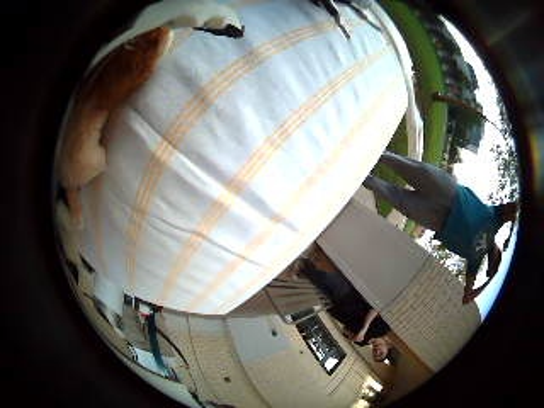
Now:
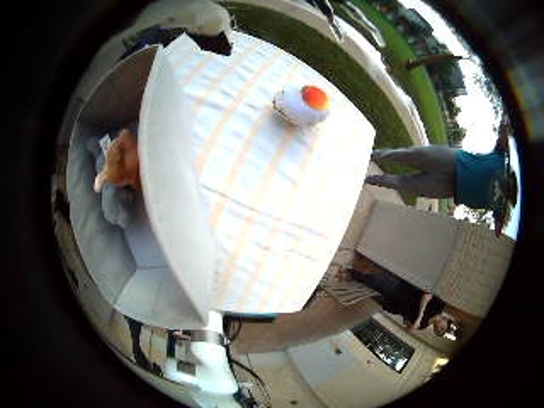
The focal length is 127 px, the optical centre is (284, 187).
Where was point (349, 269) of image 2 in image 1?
[303, 258]
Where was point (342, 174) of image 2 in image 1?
[361, 113]
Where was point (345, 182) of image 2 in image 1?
[361, 134]
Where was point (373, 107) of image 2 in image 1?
hidden
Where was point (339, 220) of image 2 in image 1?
[325, 201]
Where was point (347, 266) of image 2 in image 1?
[303, 254]
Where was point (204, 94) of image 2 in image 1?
out of view
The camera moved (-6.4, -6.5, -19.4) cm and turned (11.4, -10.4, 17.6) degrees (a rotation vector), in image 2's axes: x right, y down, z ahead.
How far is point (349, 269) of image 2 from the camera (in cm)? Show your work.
Match in image 1: (303, 258)
Lens distortion: too large to triangulate
Depth by eye ~ 150.3 cm
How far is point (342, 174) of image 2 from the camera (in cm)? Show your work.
Match in image 1: (361, 113)
Lens distortion: too large to triangulate
Depth by eye ~ 33.5 cm
